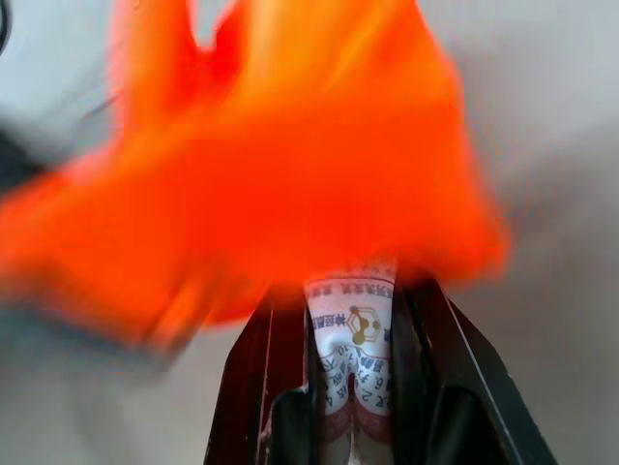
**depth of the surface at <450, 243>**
Around 7.3 centimetres

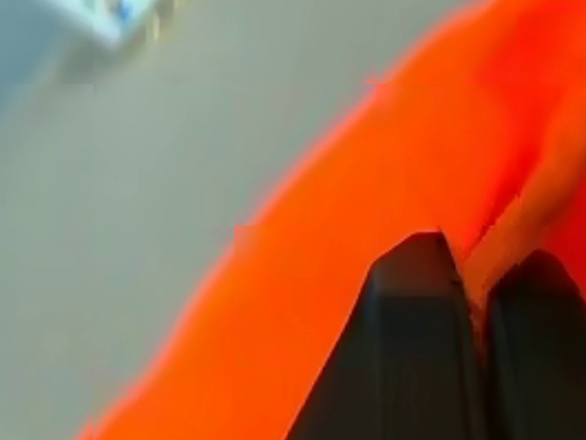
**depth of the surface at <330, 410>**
Around 6.6 centimetres

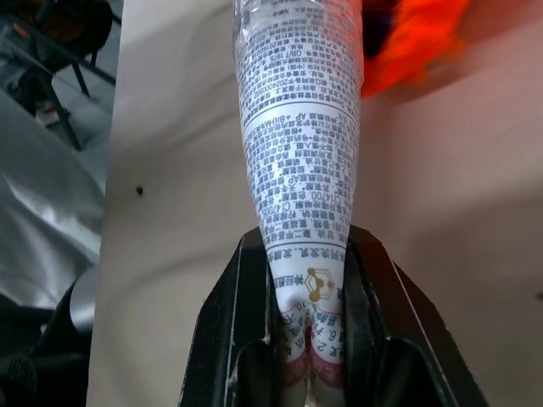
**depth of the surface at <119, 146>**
Around 22.2 centimetres

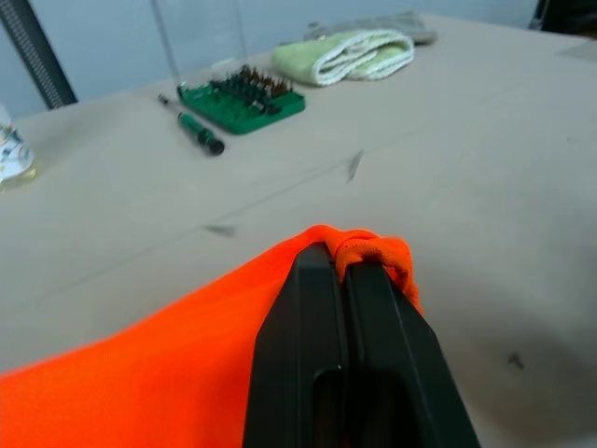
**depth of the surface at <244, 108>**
Around 43.4 centimetres

